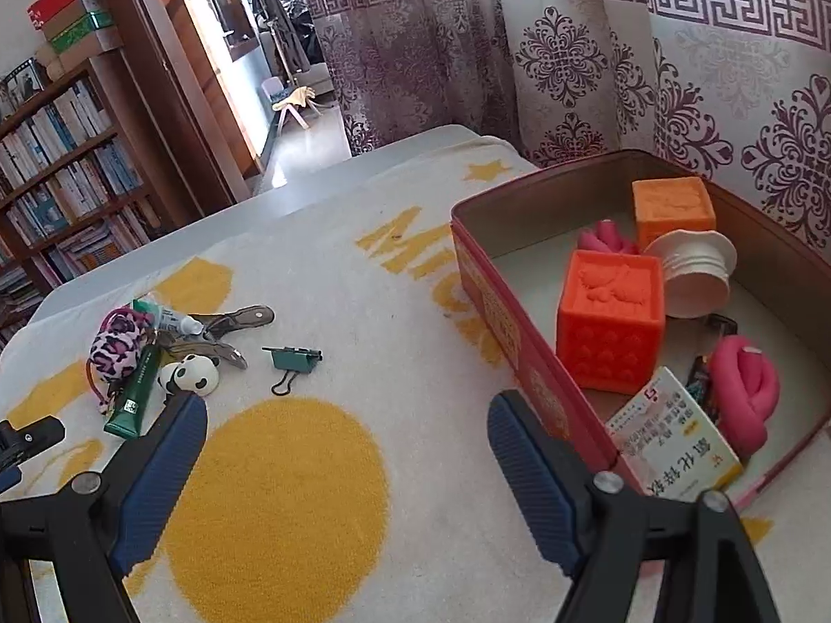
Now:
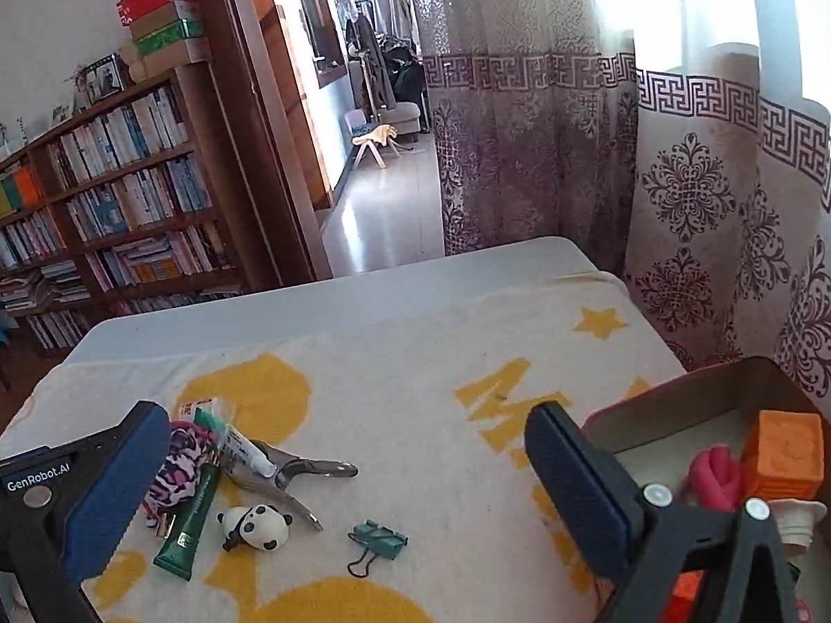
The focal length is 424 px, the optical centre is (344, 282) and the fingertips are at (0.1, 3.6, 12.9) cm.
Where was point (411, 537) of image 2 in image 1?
[324, 352]
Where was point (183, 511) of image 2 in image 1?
[129, 384]
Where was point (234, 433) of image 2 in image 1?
[167, 310]
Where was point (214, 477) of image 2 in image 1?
[155, 354]
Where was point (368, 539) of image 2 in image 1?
[287, 360]
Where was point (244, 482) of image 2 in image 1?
[179, 348]
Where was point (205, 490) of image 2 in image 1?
[147, 363]
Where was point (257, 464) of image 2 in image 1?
[186, 325]
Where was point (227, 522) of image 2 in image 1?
[164, 377]
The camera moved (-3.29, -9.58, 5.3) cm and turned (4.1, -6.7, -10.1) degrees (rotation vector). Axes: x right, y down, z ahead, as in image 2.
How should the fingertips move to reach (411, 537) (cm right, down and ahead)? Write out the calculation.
Same point in image 1: (324, 352)
Lens distortion: too large to triangulate
Depth ≈ 23.6 cm
Right of the camera ≈ 4.3 cm
Down from the camera ≈ 16.5 cm
From the fingertips = (right, down, depth) - fingertips = (4.3, 16.5, 23.6) - (0.1, 3.6, 12.9) = (4.2, 12.9, 10.7) cm
Between the fingers? no
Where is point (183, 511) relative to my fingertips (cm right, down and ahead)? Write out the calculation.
Same point in image 1: (129, 384)
Lens distortion: too large to triangulate
Depth ≈ 26.7 cm
Right of the camera ≈ -12.1 cm
Down from the camera ≈ 17.2 cm
From the fingertips = (right, down, depth) - fingertips = (-12.1, 17.2, 26.7) - (0.1, 3.6, 12.9) = (-12.2, 13.6, 13.8) cm
Between the fingers? no
